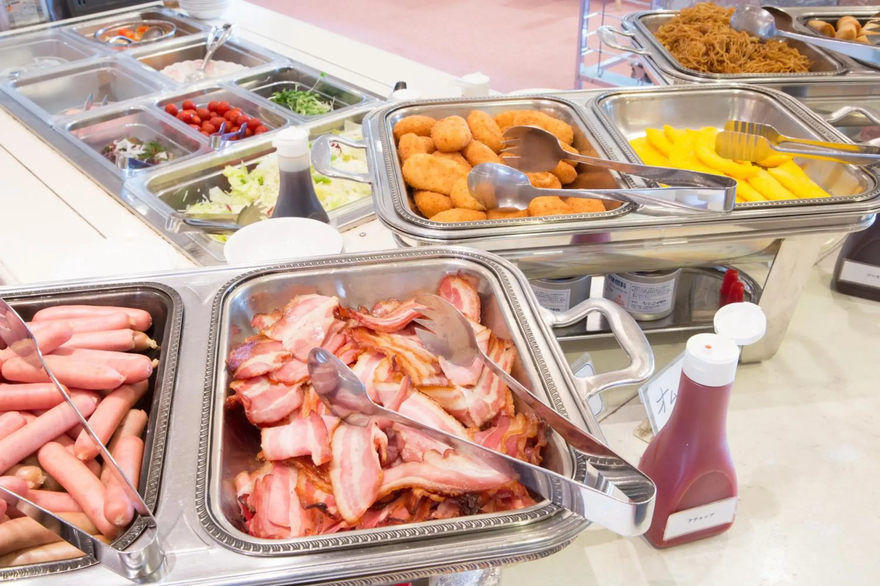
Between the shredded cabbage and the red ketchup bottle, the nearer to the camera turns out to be the red ketchup bottle.
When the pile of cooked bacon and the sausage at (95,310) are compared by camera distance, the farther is the sausage.
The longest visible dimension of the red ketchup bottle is 193 millimeters.
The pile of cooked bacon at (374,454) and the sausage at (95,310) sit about 268 millimeters from each other.
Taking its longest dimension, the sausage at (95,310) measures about 93 millimeters.
